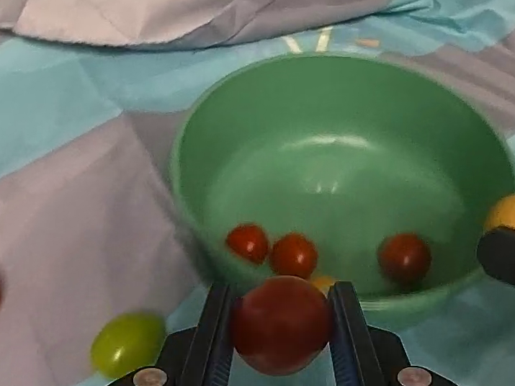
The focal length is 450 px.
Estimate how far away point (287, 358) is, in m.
0.103
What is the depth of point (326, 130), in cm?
34.5
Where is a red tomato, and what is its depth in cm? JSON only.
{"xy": [281, 325], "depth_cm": 10.2}
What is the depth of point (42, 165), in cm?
29.6
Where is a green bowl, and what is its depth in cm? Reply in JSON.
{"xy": [349, 153], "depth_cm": 34.4}
